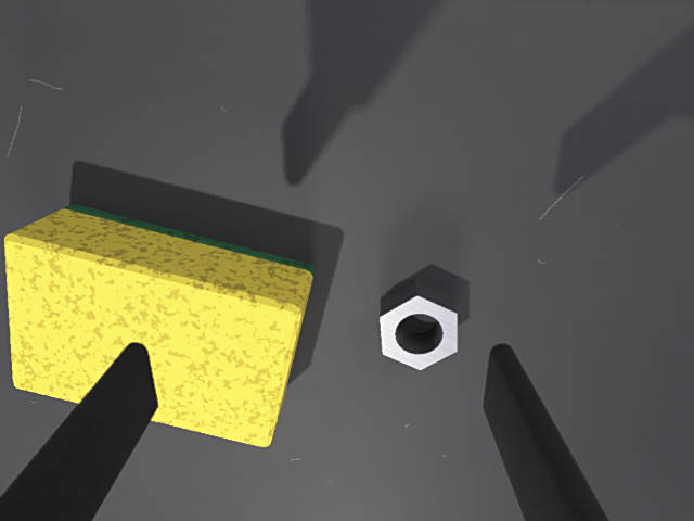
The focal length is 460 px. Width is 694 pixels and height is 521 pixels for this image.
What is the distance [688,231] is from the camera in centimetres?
19.0

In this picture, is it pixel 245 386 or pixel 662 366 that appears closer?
pixel 245 386

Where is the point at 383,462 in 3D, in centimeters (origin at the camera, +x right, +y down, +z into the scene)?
(2.0, 10.9, 25.1)

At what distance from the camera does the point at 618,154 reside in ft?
0.589

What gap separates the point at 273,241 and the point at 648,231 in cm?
15.7

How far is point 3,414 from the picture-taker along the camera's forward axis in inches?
10.08

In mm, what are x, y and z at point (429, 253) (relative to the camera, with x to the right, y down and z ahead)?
(36, -3, 201)

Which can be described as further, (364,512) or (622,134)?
(364,512)

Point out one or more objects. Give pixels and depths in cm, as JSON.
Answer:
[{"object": "sponge", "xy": [159, 301], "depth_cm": 17.3}, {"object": "nut", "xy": [423, 342], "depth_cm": 21.0}]

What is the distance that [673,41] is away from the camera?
16.3 cm

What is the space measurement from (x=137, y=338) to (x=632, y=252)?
0.204 m

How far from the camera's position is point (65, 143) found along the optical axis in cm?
19.3

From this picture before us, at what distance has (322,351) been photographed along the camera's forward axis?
0.225 meters

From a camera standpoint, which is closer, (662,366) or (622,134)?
(622,134)

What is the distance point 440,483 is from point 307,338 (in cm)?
11.5

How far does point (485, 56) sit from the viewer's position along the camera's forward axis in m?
0.169

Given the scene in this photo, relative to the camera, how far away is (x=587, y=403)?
0.744ft
